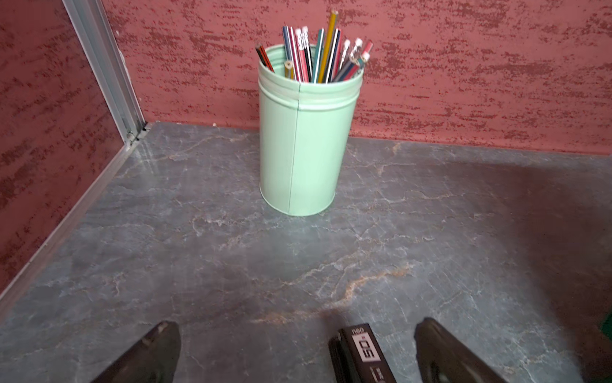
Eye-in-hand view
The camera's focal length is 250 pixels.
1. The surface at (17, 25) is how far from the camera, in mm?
254 mm.
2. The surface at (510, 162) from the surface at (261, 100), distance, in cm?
45.2 cm.
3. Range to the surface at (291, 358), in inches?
8.0 in.
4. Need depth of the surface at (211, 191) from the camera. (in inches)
12.7 in.
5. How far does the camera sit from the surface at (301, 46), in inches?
10.6 in.
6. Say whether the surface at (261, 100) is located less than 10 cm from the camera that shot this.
No.
